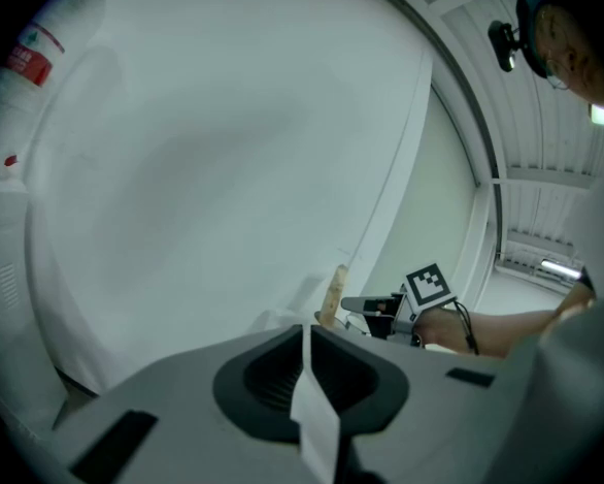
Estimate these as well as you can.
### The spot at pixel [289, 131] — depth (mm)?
293 millimetres

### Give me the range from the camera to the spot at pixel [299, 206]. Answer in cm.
33.1 centimetres

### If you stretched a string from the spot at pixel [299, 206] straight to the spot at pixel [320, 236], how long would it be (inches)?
3.3 inches

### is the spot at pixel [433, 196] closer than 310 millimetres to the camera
No

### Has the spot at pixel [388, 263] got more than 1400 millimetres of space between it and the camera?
No

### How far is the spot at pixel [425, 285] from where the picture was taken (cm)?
18.5 centimetres

